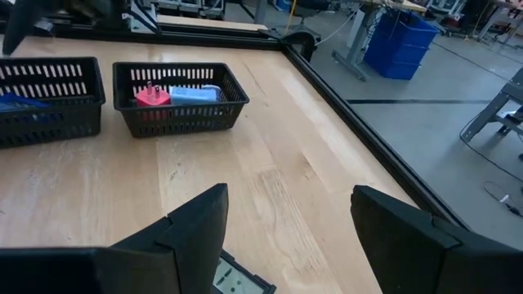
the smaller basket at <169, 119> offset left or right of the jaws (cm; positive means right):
-12.2
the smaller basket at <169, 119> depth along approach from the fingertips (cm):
20.8
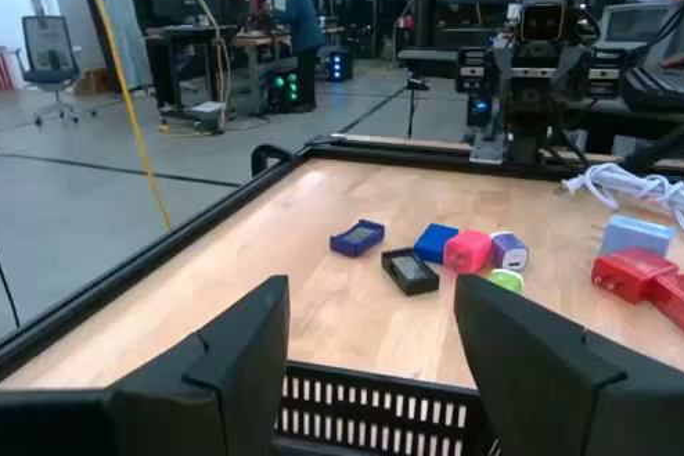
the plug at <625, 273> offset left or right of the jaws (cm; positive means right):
25.8
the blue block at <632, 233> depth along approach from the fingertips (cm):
30.5
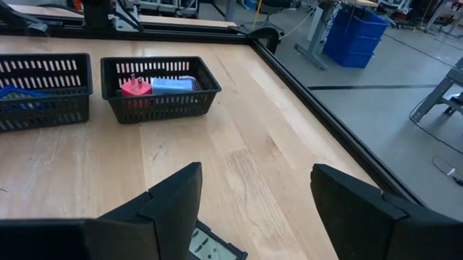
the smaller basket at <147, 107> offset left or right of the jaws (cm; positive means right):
-12.5
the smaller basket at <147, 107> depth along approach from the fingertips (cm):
20.4
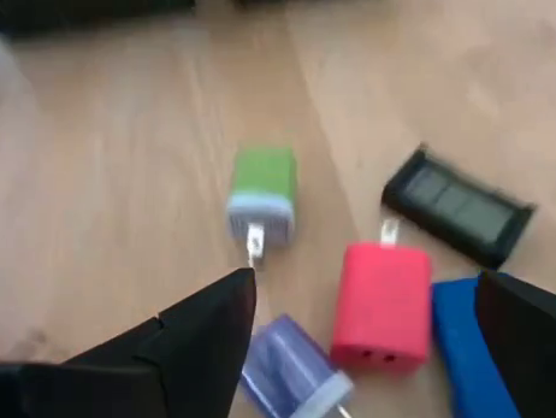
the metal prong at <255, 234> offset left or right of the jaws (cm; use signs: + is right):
-3.9
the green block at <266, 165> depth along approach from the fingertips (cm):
6.4
